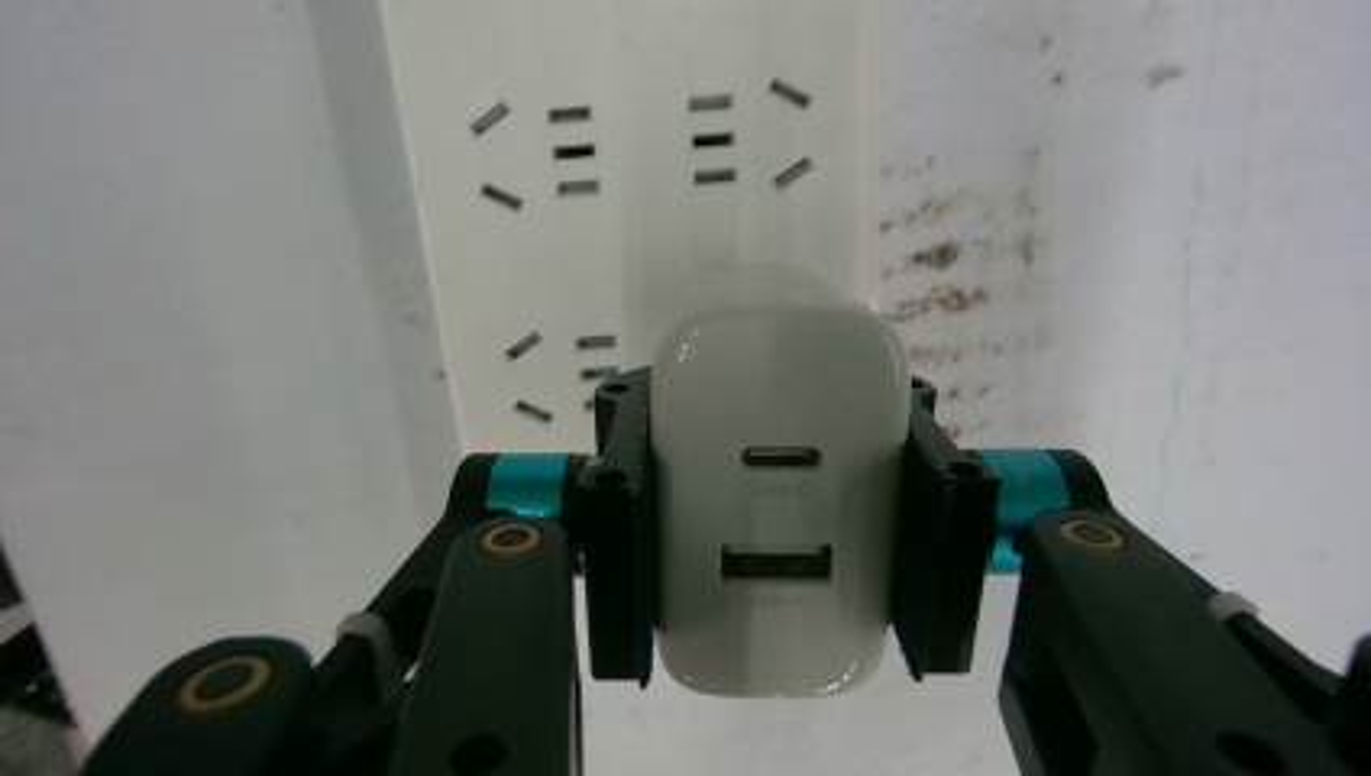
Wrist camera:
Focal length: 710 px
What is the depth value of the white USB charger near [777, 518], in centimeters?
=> 9 cm
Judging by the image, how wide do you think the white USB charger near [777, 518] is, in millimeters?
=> 30 mm
